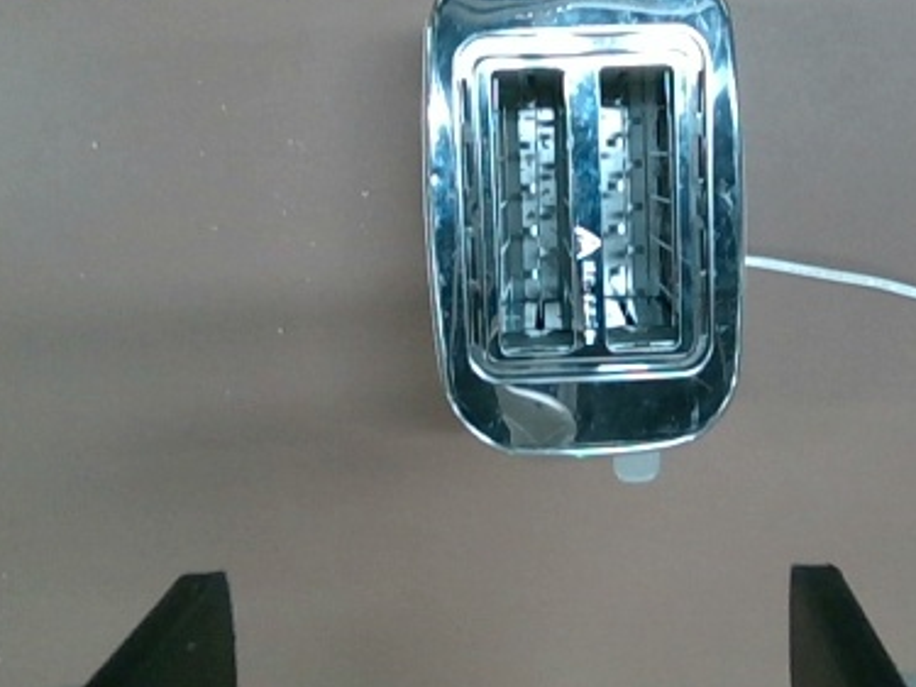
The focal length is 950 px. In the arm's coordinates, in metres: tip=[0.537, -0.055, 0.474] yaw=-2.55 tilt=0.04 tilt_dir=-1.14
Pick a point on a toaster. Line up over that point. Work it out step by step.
Toaster: pixel (577, 240)
Going straight down, the gripper lands at: (545, 304)
Gap right in the image ≈ 0.018 m
Gap up in the image ≈ 0.035 m
Image right, in the arm's axes = (cos(yaw), sin(yaw)) = (cos(-2.55), sin(-2.55)) = (-0.830, -0.558)
Image up, in the arm's axes = (-sin(yaw), cos(yaw)) = (0.558, -0.830)
Move = gap right × image right + gap up × image up = 0.018 × (-0.830, -0.558) + 0.035 × (0.558, -0.830) = (0.005, -0.039) m
Target = tip + move = (0.537, -0.055) + (0.005, -0.039) = (0.542, -0.094) m
Distance to move = √(0.005² + (-0.039)²) = 0.039 m
Already lined up (within 0.02 m)? 0.039 ≥ 0.02, so no
